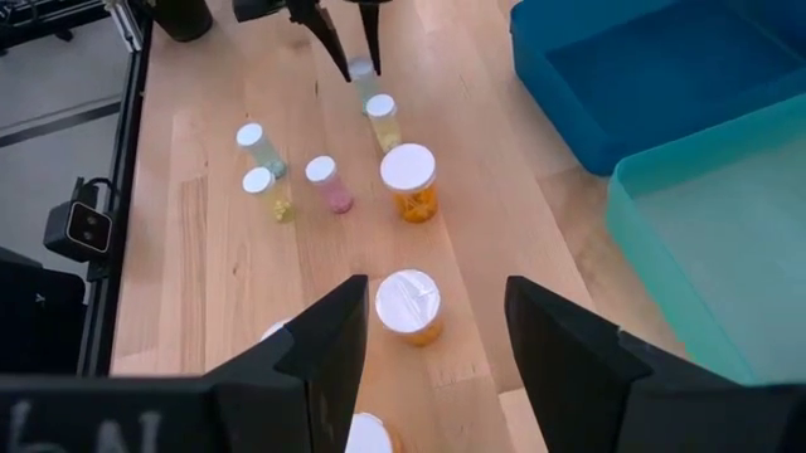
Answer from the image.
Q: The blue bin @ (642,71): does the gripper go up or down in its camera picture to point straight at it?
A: up
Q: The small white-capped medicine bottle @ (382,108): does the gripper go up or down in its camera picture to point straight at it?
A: up
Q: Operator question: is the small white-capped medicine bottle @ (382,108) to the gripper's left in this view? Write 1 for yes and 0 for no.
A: 1
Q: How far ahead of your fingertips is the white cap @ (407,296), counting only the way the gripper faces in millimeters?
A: 155 millimetres
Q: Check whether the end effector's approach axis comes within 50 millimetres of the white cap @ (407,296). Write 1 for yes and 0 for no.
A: 0
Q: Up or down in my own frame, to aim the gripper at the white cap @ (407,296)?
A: down
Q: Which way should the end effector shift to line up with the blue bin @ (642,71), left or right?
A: right
